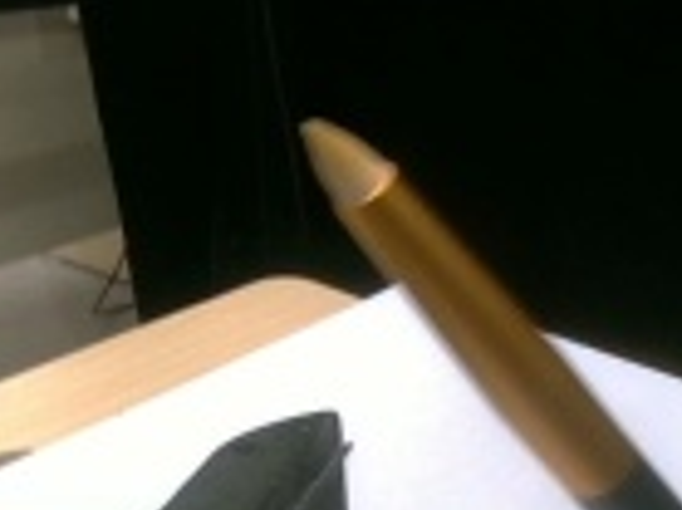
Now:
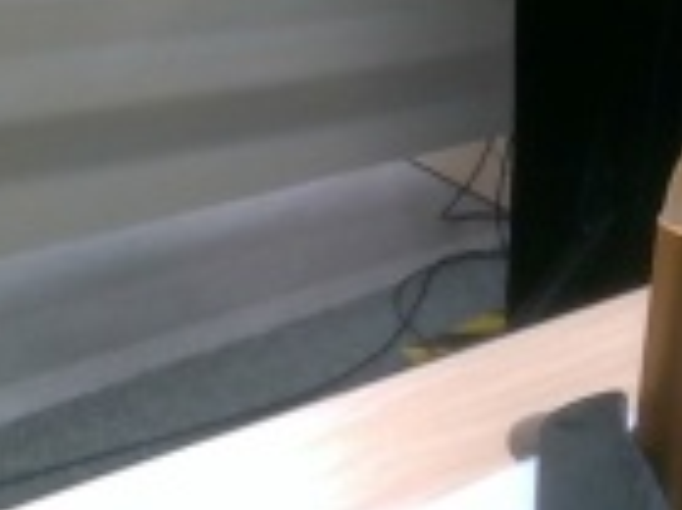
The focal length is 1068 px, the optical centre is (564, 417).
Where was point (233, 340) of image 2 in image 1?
out of view
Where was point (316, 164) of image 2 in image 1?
out of view
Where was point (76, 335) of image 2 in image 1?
out of view
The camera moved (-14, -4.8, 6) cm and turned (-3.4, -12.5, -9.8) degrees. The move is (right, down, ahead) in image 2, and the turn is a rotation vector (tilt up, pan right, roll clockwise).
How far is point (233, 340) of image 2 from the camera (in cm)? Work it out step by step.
Match in image 1: out of view, so can't triangulate
Depth: about 176.7 cm
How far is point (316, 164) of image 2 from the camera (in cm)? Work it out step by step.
Match in image 1: out of view, so can't triangulate
Depth: about 164.5 cm
